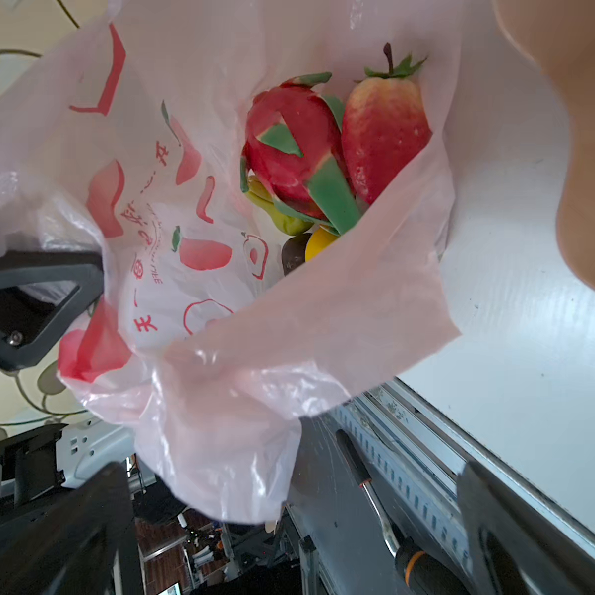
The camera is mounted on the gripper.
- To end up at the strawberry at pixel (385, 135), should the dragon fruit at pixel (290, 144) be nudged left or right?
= right
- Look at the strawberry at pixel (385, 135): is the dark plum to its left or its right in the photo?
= left
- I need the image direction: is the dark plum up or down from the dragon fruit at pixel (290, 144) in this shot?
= down
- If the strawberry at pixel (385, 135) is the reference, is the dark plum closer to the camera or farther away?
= farther
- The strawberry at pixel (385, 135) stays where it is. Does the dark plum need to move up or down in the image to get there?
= up
